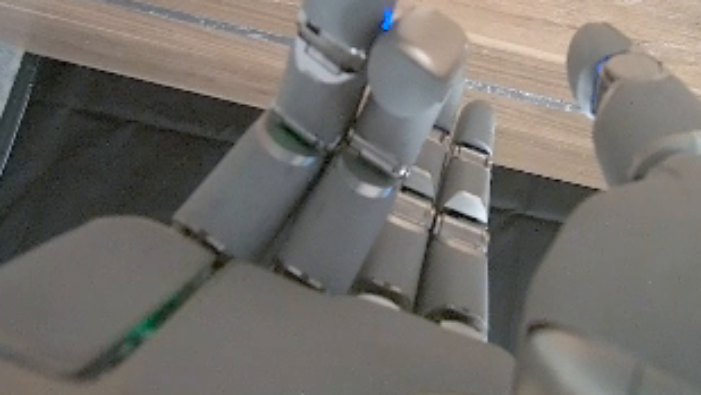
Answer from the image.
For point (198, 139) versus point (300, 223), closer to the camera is point (300, 223).
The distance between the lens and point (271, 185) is 0.105 meters.
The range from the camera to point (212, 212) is 0.099 meters.
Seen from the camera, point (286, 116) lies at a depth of 0.109 meters.
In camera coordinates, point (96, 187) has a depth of 0.684 meters.
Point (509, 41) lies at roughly 0.304 meters from the camera.
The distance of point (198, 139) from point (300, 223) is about 0.591 meters.
